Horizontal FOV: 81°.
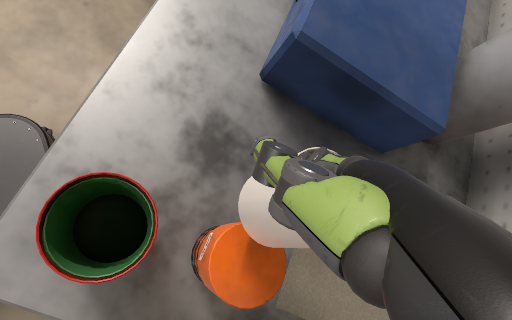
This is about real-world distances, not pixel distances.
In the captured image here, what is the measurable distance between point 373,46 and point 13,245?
504 mm

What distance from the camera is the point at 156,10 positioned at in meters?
0.448

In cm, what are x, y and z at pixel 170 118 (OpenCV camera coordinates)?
(-12.0, -5.8, 41.9)

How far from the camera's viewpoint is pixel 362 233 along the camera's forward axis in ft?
0.277

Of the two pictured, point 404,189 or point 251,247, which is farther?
point 251,247

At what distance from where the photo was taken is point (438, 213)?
2.99 inches

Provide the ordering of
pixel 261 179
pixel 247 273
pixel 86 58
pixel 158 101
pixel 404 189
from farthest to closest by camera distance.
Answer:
pixel 86 58, pixel 158 101, pixel 247 273, pixel 261 179, pixel 404 189

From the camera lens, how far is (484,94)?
458 millimetres

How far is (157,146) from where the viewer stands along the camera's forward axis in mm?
404

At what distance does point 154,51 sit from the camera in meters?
0.433

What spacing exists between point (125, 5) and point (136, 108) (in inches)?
48.20

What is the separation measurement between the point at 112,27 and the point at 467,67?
1.355 meters

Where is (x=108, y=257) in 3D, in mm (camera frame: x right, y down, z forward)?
(-172, 114, 347)

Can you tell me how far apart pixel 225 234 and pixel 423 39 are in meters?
0.421

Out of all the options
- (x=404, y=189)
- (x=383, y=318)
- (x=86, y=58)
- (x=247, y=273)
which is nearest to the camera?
(x=404, y=189)

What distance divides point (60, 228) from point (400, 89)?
0.440 meters

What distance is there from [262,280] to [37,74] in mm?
1302

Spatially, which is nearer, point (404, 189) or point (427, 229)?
point (427, 229)

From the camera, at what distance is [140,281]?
1.186ft

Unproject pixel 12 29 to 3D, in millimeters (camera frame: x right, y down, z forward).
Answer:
(-955, -512, 1167)

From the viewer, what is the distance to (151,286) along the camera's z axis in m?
0.364

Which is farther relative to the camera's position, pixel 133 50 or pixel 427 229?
pixel 133 50

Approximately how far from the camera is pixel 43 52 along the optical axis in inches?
46.83
